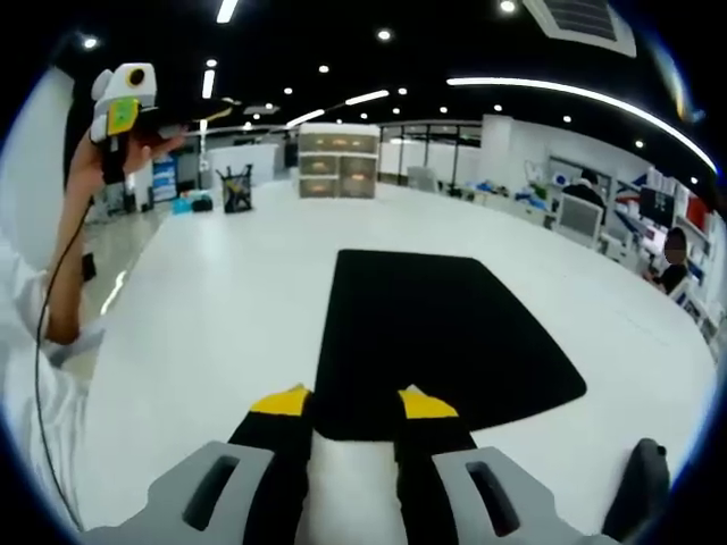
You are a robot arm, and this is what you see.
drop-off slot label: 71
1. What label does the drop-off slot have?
slot 71
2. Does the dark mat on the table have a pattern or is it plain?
plain, solid black
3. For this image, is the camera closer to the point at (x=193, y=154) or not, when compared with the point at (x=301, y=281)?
no
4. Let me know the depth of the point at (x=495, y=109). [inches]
Somewhere near 131.9in.
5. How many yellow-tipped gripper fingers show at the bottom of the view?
There are two yellow-tipped fingers.
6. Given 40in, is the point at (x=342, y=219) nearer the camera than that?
yes
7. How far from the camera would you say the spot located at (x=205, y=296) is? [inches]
It's 7.9in away.
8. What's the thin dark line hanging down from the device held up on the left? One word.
cable
